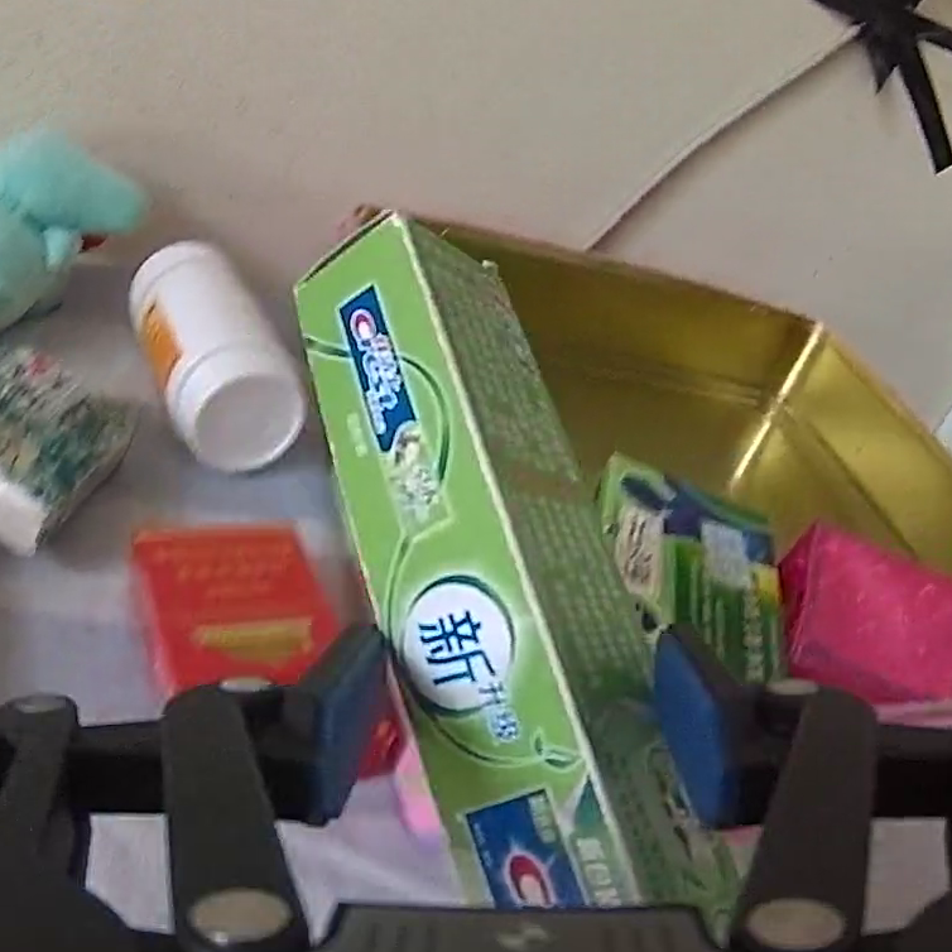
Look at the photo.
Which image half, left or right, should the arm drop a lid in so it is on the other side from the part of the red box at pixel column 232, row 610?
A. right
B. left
A. right
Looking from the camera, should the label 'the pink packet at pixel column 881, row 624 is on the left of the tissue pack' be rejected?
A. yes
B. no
A. yes
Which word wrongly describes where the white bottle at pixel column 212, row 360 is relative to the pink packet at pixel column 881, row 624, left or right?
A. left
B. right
B. right
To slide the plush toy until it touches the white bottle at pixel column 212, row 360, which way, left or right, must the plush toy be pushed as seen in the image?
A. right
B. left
A. right
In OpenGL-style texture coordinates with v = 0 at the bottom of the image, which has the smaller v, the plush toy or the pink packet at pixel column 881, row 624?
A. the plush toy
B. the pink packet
B. the pink packet
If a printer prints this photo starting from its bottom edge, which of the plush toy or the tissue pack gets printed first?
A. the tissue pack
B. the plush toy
A. the tissue pack
